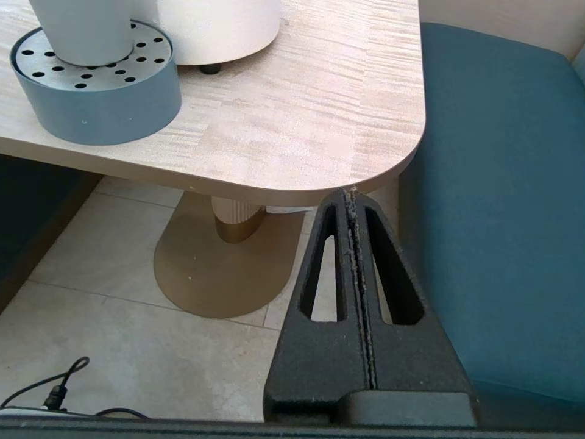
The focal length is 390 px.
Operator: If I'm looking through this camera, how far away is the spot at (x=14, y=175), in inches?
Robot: 35.0
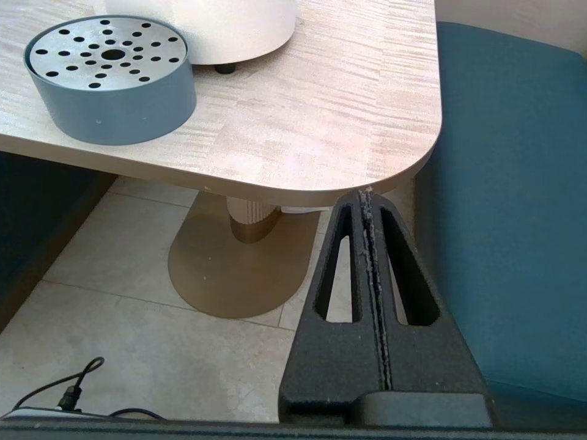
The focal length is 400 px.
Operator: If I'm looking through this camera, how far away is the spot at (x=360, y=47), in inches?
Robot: 18.5
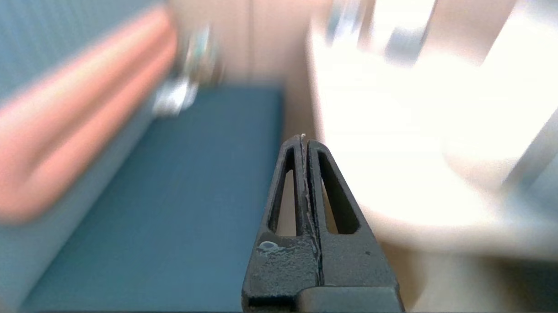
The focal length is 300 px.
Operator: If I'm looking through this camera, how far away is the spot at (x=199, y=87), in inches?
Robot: 57.8
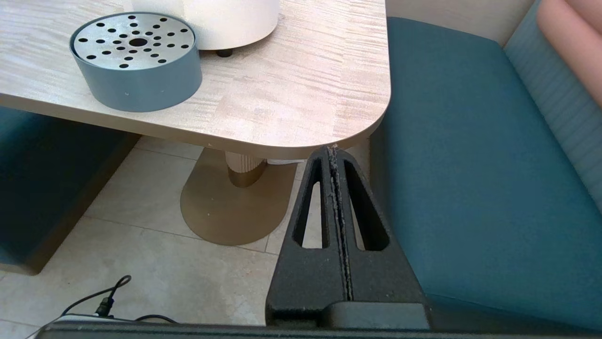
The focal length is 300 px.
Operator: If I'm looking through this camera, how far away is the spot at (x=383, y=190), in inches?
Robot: 30.7
